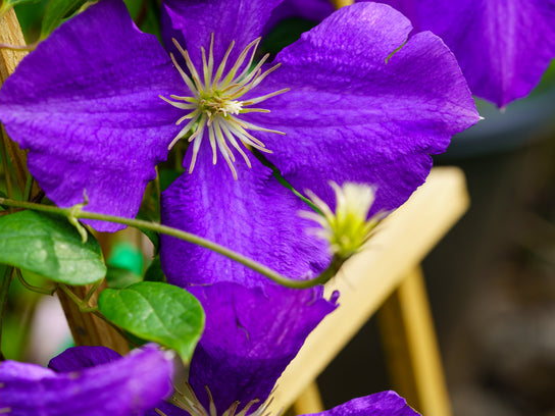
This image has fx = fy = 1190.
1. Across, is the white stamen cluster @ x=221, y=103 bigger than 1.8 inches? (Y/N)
N.
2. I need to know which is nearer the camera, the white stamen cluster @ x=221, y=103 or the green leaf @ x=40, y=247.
green leaf
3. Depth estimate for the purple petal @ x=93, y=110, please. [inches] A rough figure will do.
11
